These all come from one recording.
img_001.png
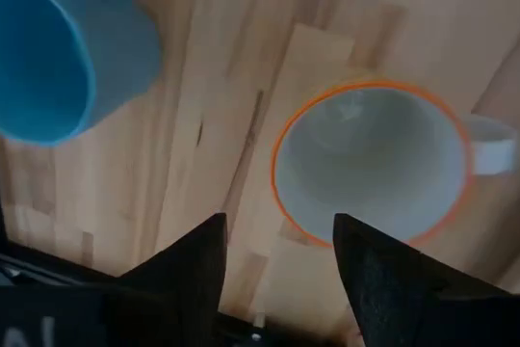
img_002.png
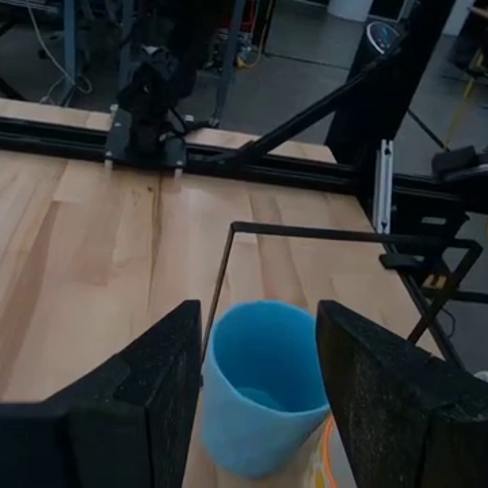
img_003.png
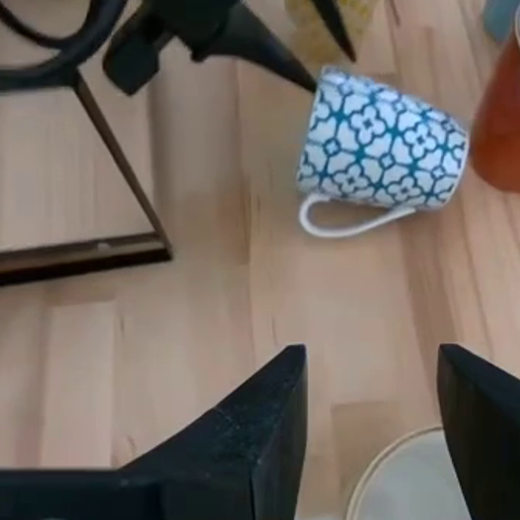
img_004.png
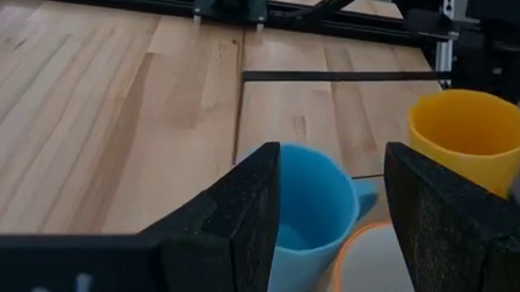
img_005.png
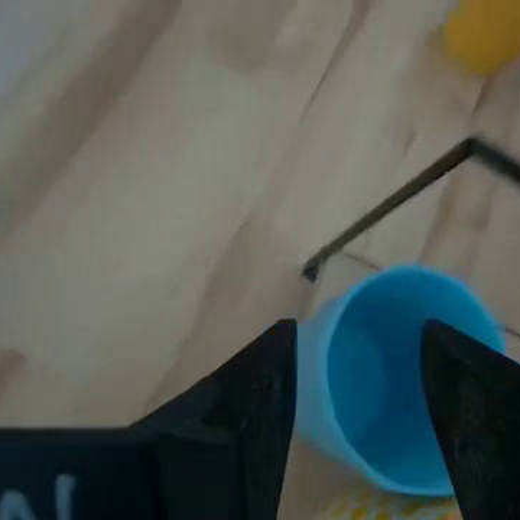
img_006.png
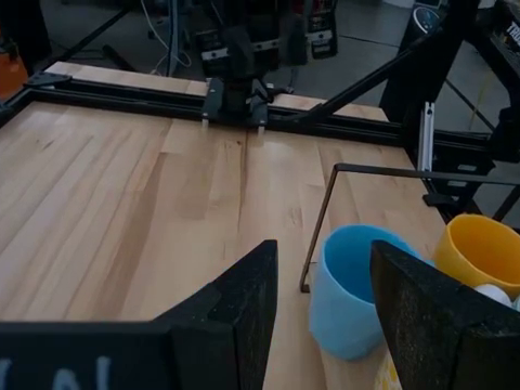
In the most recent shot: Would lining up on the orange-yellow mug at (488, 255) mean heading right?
yes
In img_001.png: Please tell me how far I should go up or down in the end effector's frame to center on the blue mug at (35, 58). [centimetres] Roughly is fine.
That's 6 centimeters up, gripper frame.
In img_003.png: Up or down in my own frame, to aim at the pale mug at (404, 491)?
Shift down.
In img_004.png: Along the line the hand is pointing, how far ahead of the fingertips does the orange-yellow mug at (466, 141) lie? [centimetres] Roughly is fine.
About 21 centimeters.
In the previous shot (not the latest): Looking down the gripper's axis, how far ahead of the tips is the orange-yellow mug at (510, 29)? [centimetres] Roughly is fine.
Close to 35 centimeters.
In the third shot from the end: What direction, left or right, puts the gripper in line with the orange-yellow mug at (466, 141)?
Right, as far as I can tell.
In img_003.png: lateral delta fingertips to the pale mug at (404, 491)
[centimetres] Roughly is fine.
For the pale mug at (404, 491): 3 centimeters to the right.
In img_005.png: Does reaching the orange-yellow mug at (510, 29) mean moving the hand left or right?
Right, as far as I can tell.
